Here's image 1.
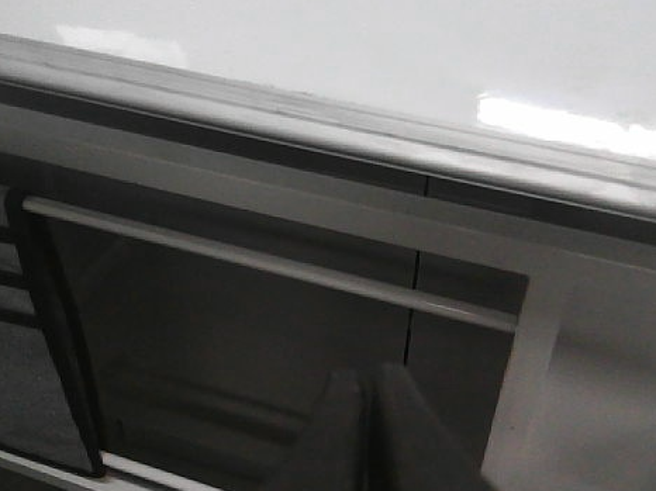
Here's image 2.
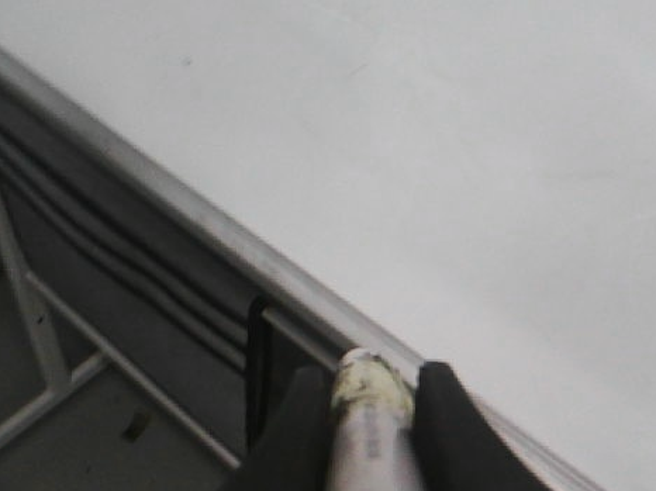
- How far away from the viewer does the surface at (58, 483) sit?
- Roughly 1185 mm
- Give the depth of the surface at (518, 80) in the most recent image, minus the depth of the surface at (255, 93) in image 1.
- 69 mm
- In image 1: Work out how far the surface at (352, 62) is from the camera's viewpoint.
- Roughly 277 mm
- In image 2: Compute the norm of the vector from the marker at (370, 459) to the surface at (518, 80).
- Roughly 308 mm
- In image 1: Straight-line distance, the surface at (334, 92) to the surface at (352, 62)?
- Roughly 14 mm
